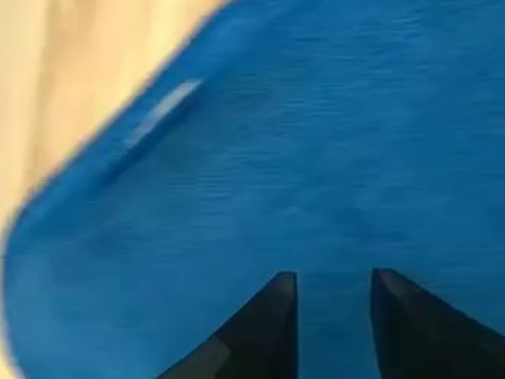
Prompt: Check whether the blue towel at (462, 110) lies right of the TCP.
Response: yes

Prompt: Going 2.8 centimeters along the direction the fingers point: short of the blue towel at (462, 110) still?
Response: no

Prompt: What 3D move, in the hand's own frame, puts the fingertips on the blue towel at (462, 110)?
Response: right 3.0 centimeters / up 3.7 centimeters / forward 1.6 centimeters

